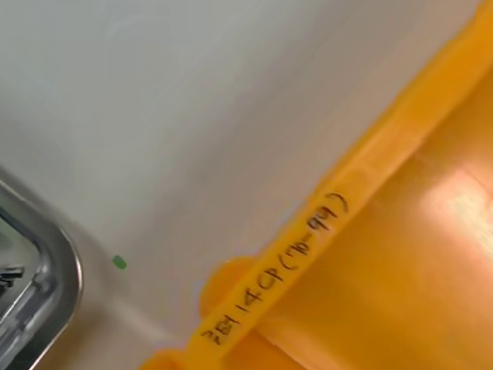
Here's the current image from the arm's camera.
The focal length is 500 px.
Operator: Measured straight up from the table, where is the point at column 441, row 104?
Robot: It's 0.069 m up.
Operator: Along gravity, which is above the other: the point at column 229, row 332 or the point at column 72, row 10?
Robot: It's the point at column 229, row 332.
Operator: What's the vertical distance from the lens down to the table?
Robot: It's 0.253 m up.
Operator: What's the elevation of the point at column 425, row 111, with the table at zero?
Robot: Its height is 0.069 m.
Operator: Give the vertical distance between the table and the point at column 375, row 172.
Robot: It's 0.069 m up.
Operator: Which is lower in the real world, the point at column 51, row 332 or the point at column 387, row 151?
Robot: The point at column 51, row 332 is lower.
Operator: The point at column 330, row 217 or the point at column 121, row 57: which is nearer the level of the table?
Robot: It's the point at column 121, row 57.
